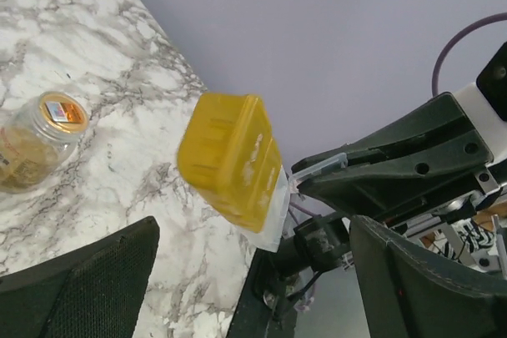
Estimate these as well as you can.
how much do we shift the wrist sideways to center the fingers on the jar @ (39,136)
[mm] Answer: left: 170
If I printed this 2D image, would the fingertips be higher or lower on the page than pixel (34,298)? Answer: Higher
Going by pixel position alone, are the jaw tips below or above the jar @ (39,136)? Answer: Below
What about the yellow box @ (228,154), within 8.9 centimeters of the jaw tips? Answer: Yes
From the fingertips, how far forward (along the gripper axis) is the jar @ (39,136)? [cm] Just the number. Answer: 10.7
